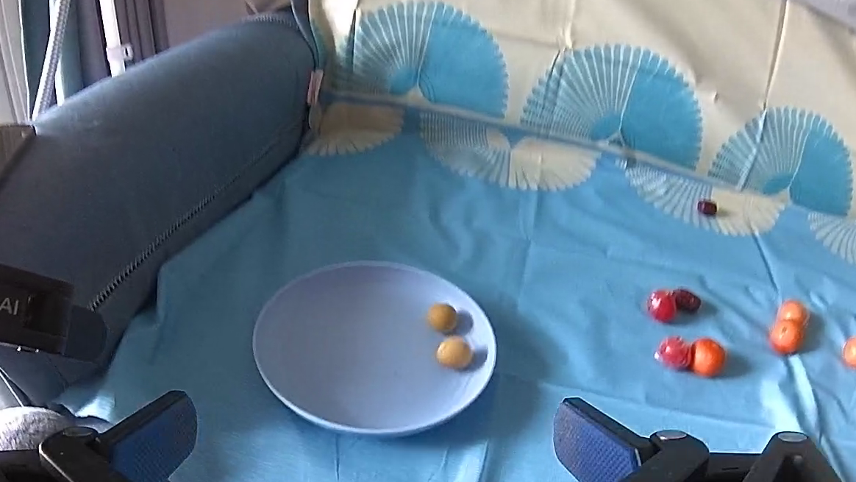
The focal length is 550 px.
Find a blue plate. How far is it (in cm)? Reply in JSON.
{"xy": [346, 343], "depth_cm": 46.1}
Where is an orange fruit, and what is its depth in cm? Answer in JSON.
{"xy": [710, 356], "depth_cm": 42.5}
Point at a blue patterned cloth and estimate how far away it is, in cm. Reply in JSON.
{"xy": [558, 240], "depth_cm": 60.3}
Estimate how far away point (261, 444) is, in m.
0.38
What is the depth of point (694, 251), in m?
0.59
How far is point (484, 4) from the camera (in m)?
0.70
